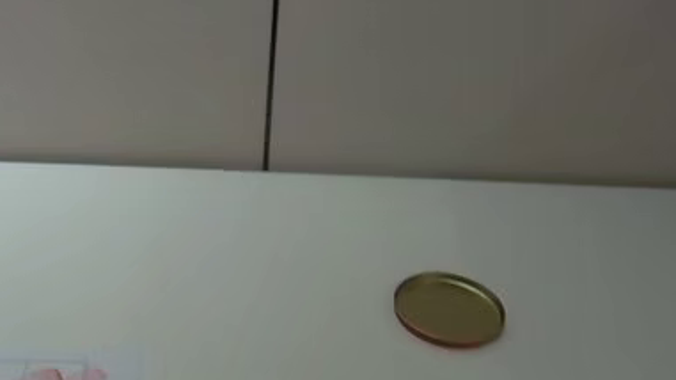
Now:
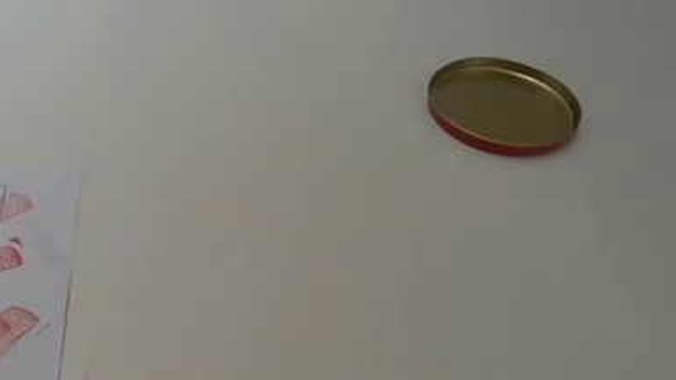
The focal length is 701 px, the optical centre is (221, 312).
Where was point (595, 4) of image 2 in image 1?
[525, 230]
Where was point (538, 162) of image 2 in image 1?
[472, 353]
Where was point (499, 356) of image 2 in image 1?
out of view
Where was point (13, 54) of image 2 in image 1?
[93, 262]
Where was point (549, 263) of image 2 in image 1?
out of view
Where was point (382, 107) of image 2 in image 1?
[359, 309]
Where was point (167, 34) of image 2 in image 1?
[205, 249]
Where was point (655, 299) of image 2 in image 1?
out of view
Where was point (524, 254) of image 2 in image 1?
out of view
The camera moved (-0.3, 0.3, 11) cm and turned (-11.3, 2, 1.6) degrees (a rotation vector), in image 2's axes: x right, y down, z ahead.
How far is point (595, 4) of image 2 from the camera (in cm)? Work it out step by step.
In image 1: (525, 230)
Lens distortion: small
Corrected for the turn = (525, 230) rotated by (11.3, -2, -1.6) degrees = (505, 78)
Parallax in x = 505 - 595 = -90 px
Pixels from centre = 505 - 221 = 284 px
Depth = (focal length * move right - pixels from centre * move ahead) / parallax = (701 * (-0.3) - 284 * 11) / (-90) = (-210.3 - 3124) / (-90) = -3334.3 / (-90) = 37.0 cm
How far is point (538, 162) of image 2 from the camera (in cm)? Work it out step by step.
In image 1: (472, 353)
Lens distortion: small
Corrected for the turn = (472, 353) rotated by (11.3, -2, -1.6) degrees = (446, 208)
Parallax in x = 446 - 538 = -92 px
Pixels from centre = 446 - 221 = 225 px
Depth = (focal length * move right - pixels from centre * move ahead) / parallax = (701 * (-0.3) - 225 * 11) / (-92) = (-210.3 - 2475) / (-92) = -2685.3 / (-92) = 29.2 cm
